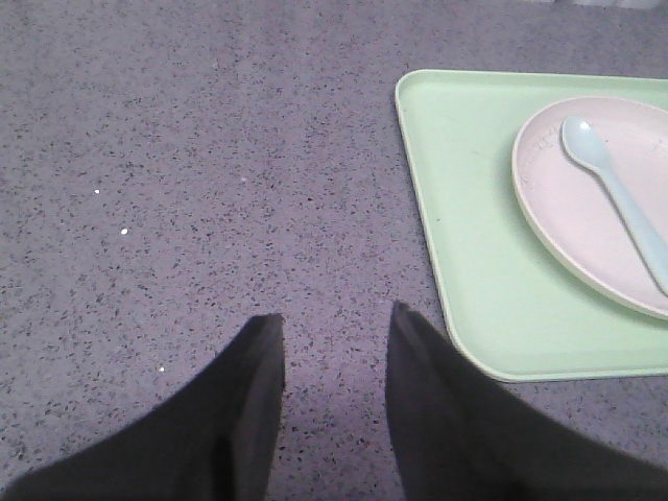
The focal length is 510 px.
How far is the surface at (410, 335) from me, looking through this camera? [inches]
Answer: The depth is 4.1 in.
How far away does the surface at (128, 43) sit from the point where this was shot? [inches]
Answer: It's 16.9 in away.
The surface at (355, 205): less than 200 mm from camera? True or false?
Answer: false
